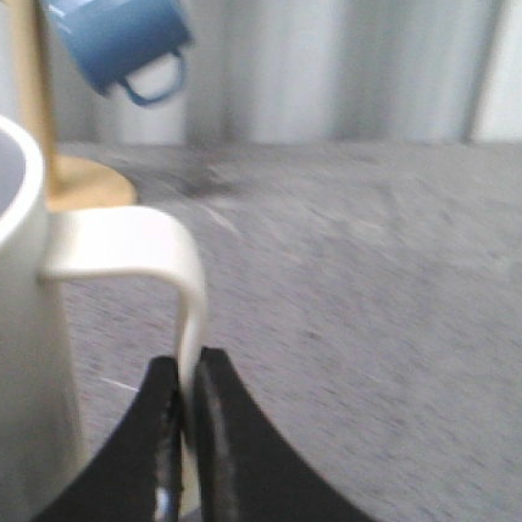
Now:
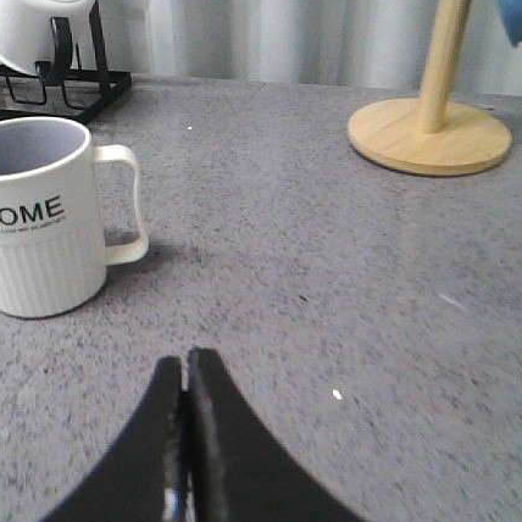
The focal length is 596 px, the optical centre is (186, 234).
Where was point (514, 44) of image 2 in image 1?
[100, 90]
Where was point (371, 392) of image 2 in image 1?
out of view
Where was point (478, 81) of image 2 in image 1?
[115, 129]
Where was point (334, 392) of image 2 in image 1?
out of view
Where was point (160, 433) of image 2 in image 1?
on the gripper
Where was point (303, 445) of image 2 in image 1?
out of view
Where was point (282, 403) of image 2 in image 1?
out of view
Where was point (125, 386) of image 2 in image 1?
out of view
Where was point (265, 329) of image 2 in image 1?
out of view
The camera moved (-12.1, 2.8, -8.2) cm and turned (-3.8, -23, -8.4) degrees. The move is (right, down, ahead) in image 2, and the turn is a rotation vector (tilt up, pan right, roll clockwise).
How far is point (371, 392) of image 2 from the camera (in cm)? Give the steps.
Same point in image 1: out of view, so can't triangulate
Depth by eye ≈ 28.2 cm
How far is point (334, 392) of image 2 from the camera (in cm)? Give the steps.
Same point in image 1: out of view, so can't triangulate
Depth by eye ≈ 28.3 cm
